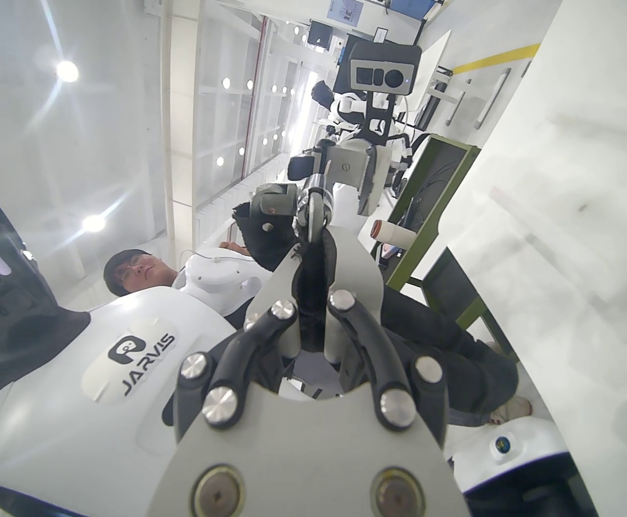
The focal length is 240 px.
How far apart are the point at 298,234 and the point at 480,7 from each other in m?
4.00

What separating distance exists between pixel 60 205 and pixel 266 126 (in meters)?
5.13

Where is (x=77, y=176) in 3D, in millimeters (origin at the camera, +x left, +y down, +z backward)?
(3444, -1078, -3229)

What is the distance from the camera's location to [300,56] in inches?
225.12

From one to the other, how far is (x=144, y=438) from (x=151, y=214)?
5.58 meters

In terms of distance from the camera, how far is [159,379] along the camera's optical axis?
0.24m

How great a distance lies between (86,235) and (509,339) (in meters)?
5.16

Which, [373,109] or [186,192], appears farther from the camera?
[186,192]

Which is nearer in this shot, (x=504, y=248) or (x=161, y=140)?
(x=504, y=248)

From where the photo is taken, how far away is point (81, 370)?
0.22 metres

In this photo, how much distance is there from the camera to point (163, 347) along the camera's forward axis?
0.26m

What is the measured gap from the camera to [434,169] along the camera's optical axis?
83.5cm

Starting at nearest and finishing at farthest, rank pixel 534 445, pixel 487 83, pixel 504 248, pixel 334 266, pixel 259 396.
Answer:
1. pixel 259 396
2. pixel 334 266
3. pixel 504 248
4. pixel 534 445
5. pixel 487 83

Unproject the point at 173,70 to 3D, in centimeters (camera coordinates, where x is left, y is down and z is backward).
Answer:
(240.6, -312.1, -386.6)

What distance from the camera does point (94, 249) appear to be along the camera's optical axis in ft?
12.50

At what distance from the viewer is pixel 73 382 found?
211 mm

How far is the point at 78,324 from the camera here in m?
0.28

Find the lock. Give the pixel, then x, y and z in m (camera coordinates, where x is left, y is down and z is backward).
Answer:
[272, 202], at (0.019, -0.022, -0.112)
